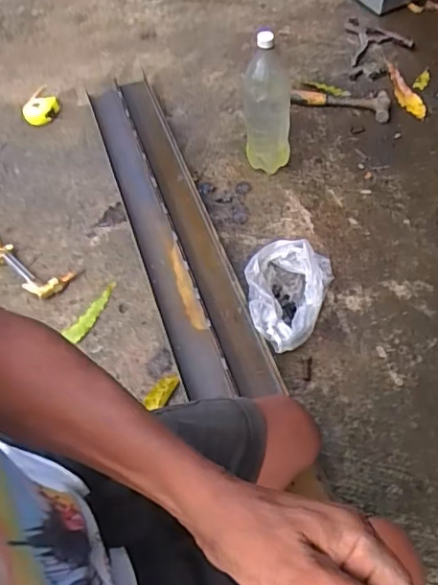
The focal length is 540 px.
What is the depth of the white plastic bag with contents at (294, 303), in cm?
95.7
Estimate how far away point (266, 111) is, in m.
1.036
